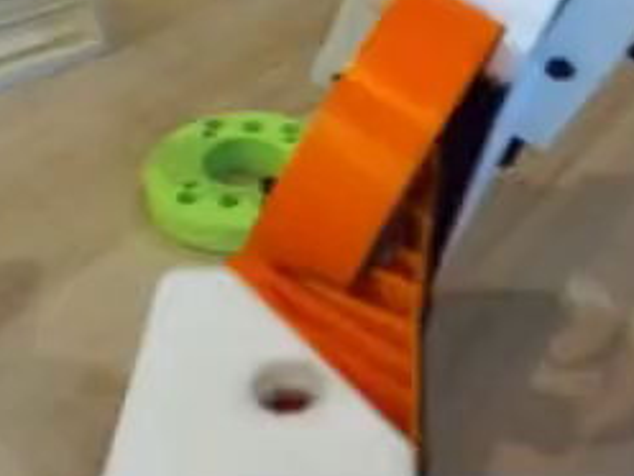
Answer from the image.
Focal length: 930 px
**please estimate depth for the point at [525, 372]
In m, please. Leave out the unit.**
0.368

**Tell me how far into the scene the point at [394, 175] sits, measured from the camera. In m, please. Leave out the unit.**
0.147

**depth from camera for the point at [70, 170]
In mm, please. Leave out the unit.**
469

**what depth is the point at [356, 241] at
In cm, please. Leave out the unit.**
14.9

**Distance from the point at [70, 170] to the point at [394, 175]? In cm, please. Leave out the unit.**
34.8

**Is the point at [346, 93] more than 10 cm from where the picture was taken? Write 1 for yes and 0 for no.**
1

